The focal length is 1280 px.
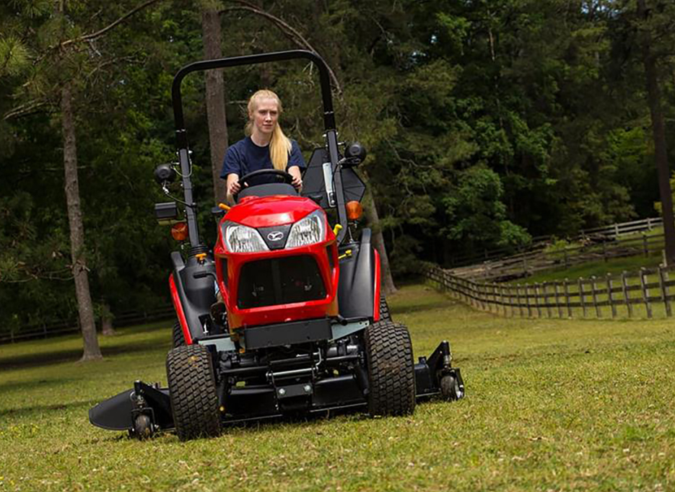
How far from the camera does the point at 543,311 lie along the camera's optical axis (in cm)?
3682

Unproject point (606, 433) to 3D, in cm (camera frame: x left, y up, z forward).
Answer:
(-162, -113, 771)

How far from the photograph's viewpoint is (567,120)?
220 feet

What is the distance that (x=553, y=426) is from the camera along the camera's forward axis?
325 inches

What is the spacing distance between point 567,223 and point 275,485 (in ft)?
223

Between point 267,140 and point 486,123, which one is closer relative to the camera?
point 267,140

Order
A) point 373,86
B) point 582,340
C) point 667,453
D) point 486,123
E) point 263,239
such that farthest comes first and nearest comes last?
point 486,123 → point 373,86 → point 582,340 → point 263,239 → point 667,453

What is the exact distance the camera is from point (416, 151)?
51259 mm

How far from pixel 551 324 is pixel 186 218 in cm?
2132

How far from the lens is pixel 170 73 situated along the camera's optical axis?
44642 mm

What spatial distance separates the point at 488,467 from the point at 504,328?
25294mm

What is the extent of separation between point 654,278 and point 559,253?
14.4 metres

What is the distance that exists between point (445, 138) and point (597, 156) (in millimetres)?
24419

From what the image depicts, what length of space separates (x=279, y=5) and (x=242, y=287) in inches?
1420

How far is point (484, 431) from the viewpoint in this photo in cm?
837

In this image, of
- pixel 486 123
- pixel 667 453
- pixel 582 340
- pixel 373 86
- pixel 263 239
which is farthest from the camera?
pixel 486 123

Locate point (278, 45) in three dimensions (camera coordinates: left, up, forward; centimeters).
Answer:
(206, 697, 4443)

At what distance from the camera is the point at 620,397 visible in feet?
31.9

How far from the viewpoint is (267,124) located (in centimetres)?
1065

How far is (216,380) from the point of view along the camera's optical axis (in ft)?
33.5

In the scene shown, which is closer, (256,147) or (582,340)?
(256,147)

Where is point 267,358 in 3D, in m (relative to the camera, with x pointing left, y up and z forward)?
(0.54, -0.87, 9.92)

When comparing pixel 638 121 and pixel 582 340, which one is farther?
pixel 638 121
